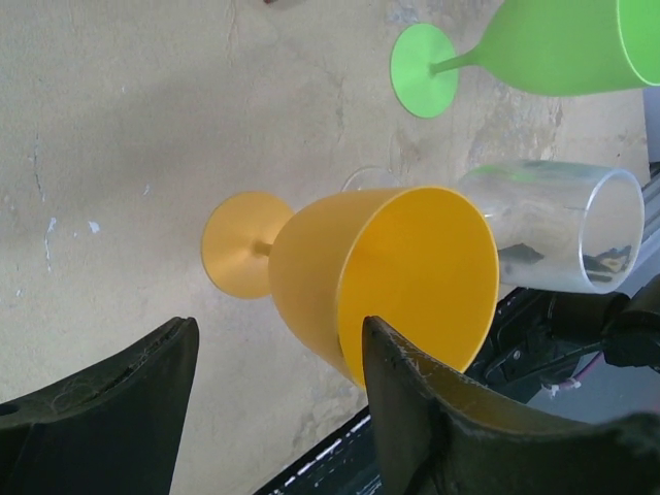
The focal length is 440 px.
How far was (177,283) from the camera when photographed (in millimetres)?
281

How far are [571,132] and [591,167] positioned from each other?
32.7 cm

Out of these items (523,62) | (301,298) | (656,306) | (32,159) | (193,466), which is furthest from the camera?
(656,306)

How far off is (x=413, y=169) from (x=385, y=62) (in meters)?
0.088

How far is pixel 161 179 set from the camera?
26.8 cm

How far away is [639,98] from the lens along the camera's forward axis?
1.854 feet

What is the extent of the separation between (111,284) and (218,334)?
0.257 ft

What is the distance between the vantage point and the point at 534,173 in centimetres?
22.5

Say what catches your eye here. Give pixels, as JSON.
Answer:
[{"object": "orange wine glass", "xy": [384, 278]}]

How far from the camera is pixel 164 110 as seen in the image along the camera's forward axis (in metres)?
0.263

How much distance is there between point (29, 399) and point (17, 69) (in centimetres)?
21.8

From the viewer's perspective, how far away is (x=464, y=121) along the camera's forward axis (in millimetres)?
404

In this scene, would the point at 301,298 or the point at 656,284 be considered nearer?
the point at 301,298

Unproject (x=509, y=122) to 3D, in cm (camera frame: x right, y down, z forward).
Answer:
(17.3, -12.1, 43.8)

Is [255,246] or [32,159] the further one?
[255,246]

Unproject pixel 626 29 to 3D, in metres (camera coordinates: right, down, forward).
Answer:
(0.173, -0.128, 0.271)

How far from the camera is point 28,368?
0.784 ft

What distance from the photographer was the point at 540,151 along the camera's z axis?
1.540 feet
